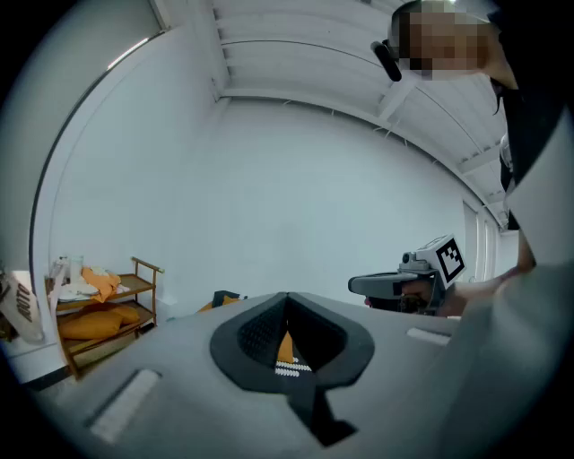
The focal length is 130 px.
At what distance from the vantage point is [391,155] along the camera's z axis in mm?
1414

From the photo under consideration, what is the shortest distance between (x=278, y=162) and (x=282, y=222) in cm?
60.6

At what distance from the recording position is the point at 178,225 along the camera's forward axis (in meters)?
1.071

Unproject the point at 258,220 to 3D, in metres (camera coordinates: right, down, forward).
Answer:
(-0.244, -0.064, 1.151)

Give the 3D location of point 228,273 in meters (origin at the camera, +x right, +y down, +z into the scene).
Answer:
(-0.499, 0.396, 1.063)

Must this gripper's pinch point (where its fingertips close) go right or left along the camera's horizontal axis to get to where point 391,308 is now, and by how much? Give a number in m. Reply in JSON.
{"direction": "right", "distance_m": 0.162}

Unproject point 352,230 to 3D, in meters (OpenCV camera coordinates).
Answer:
(0.611, 0.032, 1.197)

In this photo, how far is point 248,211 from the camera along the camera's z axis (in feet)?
3.792

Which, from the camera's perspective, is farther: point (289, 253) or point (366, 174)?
point (366, 174)

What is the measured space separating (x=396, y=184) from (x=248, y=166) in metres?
1.707

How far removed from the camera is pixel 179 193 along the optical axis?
110.1 cm

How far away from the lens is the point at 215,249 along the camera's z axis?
108.5 cm

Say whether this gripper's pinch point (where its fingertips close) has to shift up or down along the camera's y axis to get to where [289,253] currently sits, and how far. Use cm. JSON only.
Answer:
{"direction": "down", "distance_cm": 16.5}

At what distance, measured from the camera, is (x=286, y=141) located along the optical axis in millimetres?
1306

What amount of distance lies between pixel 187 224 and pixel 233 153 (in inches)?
32.63

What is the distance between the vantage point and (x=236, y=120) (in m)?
1.311

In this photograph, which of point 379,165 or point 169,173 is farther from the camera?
point 379,165

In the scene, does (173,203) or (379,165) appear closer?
(173,203)

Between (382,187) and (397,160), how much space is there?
621mm

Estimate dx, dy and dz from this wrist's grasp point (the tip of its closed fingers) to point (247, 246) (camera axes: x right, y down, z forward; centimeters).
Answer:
(-34.5, 11.2, 99.9)

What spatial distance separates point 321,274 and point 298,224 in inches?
19.04

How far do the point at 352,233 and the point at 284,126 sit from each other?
54.43 inches

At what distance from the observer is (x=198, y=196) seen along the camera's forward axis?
44.34 inches

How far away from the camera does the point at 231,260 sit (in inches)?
42.65

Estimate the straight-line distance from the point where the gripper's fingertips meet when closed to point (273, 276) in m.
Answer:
1.047
